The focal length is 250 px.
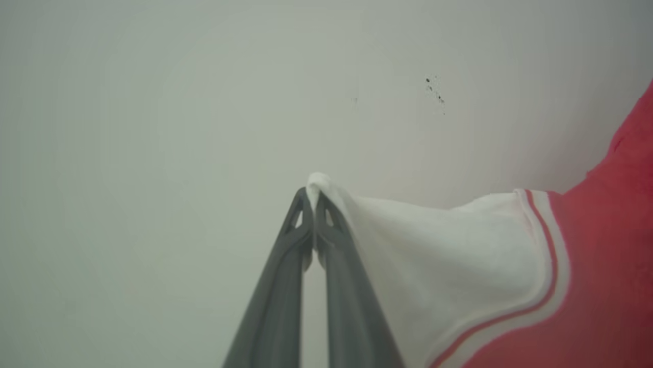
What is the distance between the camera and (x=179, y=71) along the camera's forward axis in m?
0.33

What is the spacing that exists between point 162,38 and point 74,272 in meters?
0.34

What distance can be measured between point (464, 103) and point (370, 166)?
137 mm

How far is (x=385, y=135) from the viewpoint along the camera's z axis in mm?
302

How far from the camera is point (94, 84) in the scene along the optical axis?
1.127ft

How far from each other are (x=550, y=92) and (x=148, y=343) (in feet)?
1.93

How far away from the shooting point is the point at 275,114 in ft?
1.02

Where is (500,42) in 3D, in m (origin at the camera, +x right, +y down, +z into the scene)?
(0.221, -0.171, 0.308)

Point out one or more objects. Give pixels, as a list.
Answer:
- garment (458, 256)

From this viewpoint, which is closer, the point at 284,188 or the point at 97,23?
the point at 284,188

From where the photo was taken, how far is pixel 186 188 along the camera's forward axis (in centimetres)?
31.4

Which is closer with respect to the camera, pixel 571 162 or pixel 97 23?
pixel 571 162

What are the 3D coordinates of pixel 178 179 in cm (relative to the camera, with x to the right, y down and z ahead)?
(-18.7, 0.4, 31.5)

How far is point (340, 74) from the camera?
31.8cm

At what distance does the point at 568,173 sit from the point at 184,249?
1.556 feet

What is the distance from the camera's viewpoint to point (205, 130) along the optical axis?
317mm

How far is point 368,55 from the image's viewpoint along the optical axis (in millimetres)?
321
